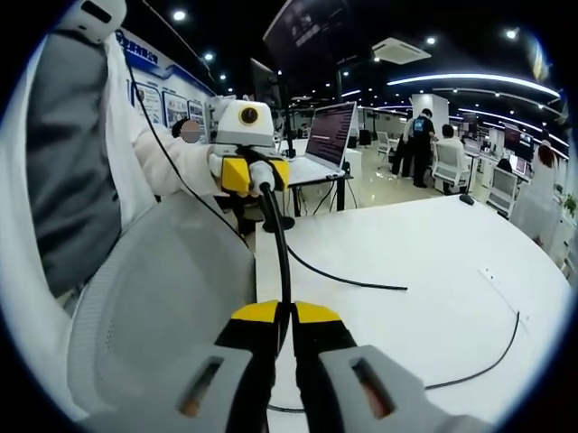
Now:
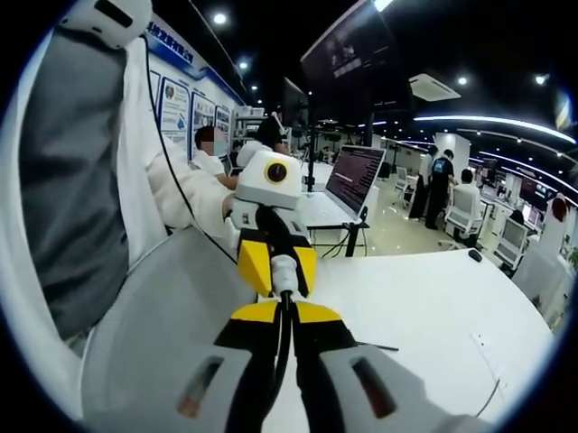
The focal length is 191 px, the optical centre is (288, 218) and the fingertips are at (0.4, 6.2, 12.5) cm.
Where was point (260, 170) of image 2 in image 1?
[234, 116]
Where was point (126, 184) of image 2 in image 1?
[115, 156]
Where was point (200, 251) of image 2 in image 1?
[190, 213]
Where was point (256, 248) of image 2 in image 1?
[236, 161]
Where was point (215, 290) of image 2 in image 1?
[208, 252]
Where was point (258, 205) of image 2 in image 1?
[237, 145]
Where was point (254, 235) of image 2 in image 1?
[234, 157]
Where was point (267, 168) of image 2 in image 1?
[240, 113]
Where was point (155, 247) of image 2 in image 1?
[146, 211]
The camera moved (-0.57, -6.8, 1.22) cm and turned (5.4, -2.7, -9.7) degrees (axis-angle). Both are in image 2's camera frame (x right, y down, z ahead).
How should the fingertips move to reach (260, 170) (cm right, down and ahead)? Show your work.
In image 1: (234, 116)
Lens distortion: too large to triangulate
Estimated depth ≈ 21.1 cm
Right of the camera = (x - centre x) × depth / focal length = (260 - 288) × 21.1 / 191 = -3.1 cm
Down from the camera = (y - centre y) × depth / focal length = (170 - 218) × 21.1 / 191 = -5.3 cm
Offset = (right, down, depth) - fingertips = (-3.1, -5.3, 21.1) - (0.4, 6.2, 12.5) = (-3.5, -11.5, 8.6) cm
Between the fingers? no
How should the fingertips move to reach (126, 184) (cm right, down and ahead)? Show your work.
In image 1: (115, 156)
Lens distortion: too large to triangulate
Estimated depth ≈ 19.1 cm
Right of the camera ≈ -22.5 cm
Down from the camera ≈ -4.7 cm
Offset = (right, down, depth) - fingertips = (-22.5, -4.7, 19.1) - (0.4, 6.2, 12.5) = (-22.9, -10.9, 6.6) cm
Between the fingers? no
